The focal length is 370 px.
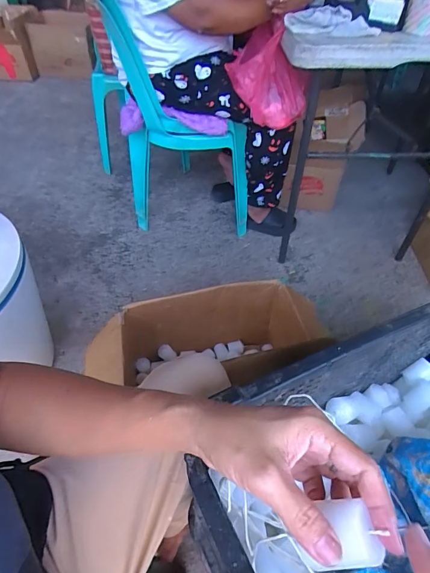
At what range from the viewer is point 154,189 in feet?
5.696

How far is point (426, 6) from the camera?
814mm

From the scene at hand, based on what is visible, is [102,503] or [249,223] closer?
[102,503]

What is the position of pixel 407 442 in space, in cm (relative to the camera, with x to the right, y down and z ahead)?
(23.2, 18.8, 44.9)

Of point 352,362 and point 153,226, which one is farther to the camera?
point 153,226

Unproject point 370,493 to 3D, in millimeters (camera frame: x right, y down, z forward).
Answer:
(95, 126, 228)

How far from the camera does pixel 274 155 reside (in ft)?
3.850

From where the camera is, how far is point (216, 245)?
145.7 centimetres

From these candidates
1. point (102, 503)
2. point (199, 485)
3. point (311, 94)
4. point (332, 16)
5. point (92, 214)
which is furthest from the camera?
point (92, 214)

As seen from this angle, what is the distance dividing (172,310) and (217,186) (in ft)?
2.912

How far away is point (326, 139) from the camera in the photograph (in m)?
1.333

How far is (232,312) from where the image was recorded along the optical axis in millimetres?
994

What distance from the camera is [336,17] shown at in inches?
31.46

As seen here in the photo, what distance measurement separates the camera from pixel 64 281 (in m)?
1.352

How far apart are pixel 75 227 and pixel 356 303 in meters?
1.144

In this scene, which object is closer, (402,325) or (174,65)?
(402,325)

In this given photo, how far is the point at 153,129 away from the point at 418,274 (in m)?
1.055

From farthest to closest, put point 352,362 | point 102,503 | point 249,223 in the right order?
1. point 249,223
2. point 352,362
3. point 102,503

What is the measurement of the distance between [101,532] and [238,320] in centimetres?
67.2

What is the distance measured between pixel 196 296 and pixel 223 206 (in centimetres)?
80.5

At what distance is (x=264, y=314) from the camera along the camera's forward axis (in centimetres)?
101.4

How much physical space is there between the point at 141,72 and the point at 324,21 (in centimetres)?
56.1

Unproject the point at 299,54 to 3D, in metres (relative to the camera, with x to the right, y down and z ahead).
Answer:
(0.177, -0.490, 0.787)
